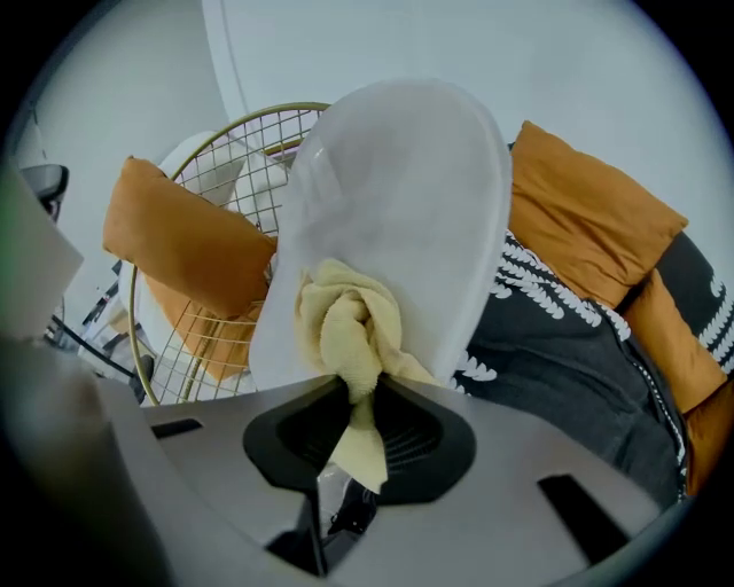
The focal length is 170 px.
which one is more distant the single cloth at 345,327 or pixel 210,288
pixel 210,288
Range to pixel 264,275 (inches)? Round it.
12in
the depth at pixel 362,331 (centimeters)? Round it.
10cm
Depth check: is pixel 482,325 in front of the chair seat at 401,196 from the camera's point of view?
no
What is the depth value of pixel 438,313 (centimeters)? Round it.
11cm
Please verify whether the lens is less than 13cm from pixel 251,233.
no
